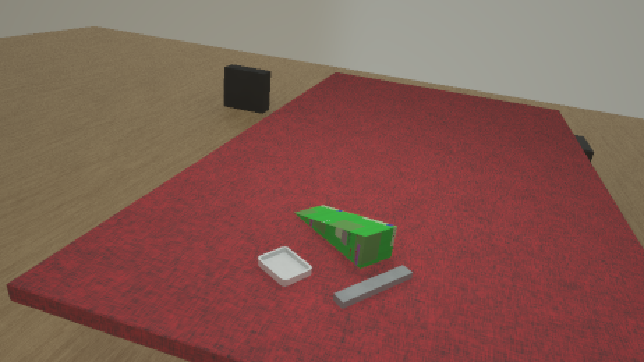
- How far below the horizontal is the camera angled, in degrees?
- 25 deg
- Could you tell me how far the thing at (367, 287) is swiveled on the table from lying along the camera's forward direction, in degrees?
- 51 deg
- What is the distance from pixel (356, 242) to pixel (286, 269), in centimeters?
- 11.2cm
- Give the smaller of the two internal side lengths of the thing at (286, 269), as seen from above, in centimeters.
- 4.7cm
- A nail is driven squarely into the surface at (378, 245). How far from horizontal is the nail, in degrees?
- 0 deg
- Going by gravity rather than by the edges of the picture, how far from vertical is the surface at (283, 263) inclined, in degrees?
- 90 deg
